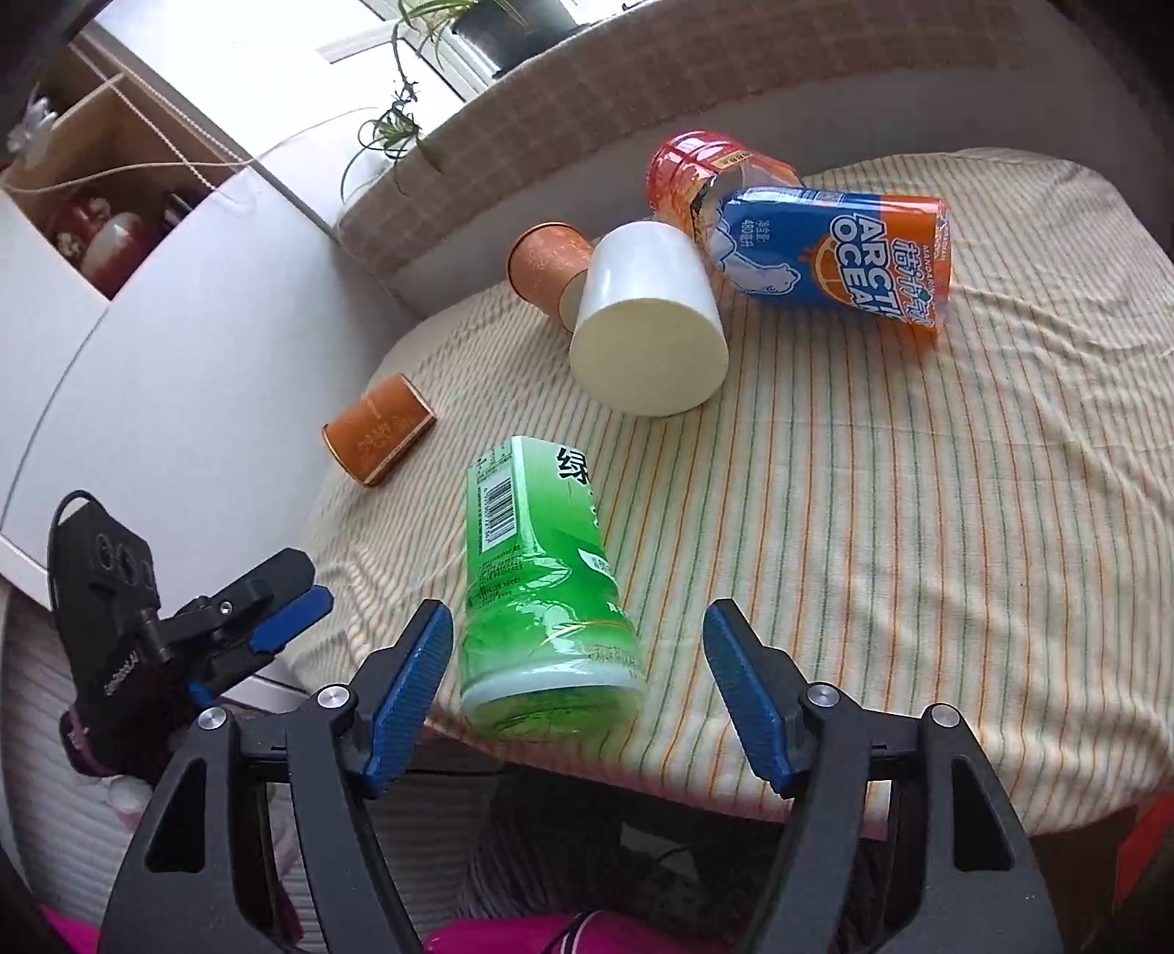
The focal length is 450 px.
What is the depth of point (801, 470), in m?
0.171
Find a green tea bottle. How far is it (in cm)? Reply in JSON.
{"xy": [548, 657], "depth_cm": 12.7}
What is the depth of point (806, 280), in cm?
17.7
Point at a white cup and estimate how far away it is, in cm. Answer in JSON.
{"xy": [650, 352], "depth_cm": 19.4}
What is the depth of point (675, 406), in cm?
22.1
